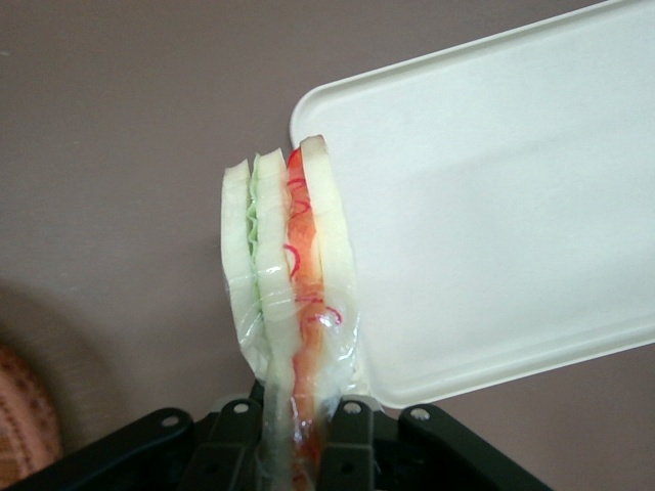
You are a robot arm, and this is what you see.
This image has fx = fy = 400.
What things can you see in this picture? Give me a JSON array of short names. ["wrapped sandwich", "white tray", "black gripper", "woven brown object", "brownish-grey surface"]
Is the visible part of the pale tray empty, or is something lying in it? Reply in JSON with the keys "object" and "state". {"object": "pale tray", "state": "empty"}
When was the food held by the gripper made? The photo can't tell me when it was made.
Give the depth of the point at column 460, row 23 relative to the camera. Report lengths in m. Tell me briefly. 0.309 m.
